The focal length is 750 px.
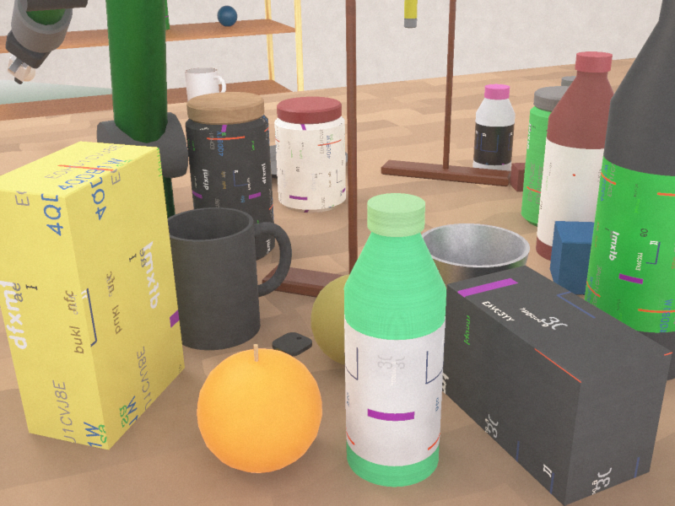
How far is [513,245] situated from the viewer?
21.77 inches

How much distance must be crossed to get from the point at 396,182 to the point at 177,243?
0.44m

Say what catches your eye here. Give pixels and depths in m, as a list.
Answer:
- bottle [575,148]: 0.657 m
- box [553,380]: 0.400 m
- jar [310,153]: 0.803 m

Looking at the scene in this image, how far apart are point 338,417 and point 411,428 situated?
0.09 m

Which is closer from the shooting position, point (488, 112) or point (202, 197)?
point (202, 197)

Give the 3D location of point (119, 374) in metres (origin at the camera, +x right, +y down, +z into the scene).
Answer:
(-0.135, 0.076, 0.466)

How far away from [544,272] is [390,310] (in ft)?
1.12

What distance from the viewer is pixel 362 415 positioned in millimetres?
419

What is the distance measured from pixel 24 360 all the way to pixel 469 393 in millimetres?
277

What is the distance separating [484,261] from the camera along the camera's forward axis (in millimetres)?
574

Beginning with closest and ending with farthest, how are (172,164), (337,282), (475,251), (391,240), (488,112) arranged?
1. (391,240)
2. (337,282)
3. (475,251)
4. (172,164)
5. (488,112)

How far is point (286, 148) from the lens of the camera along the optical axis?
31.88 inches

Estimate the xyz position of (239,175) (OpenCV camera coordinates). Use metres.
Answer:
(-0.088, -0.069, 0.674)

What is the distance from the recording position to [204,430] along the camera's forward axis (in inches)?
16.70

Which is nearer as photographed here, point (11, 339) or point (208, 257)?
point (11, 339)

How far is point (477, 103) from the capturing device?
1.31 metres

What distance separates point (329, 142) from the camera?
31.66 inches

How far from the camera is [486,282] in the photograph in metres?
0.48
